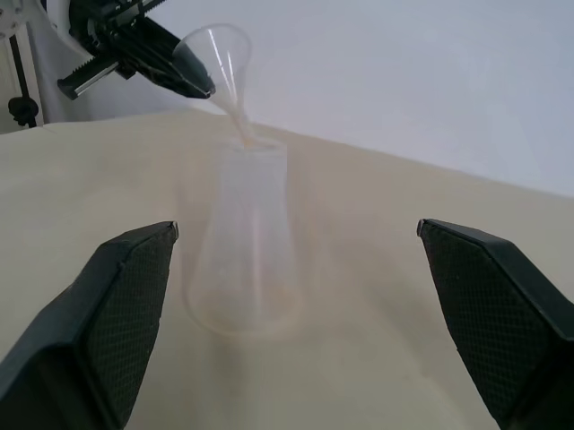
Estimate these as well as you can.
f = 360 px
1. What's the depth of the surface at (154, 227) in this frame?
9.6 centimetres
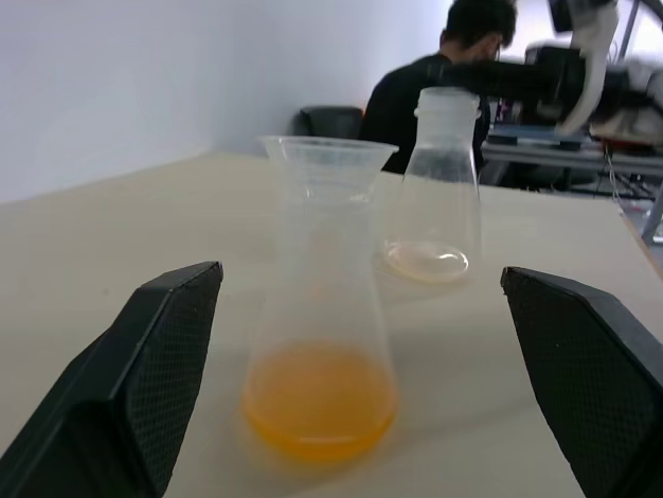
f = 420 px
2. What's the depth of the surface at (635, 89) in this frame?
29.2 centimetres
